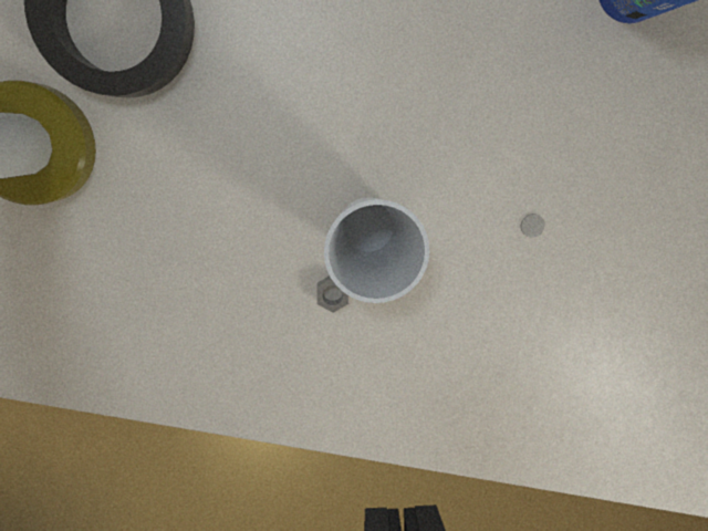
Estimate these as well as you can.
What's the z-distance of the coin at [532, 226] from the camera?
16.9 in
Depth of the nut at [326, 302] from the viewer?
17.0 in
what depth is point [123, 451] at
57.4 in
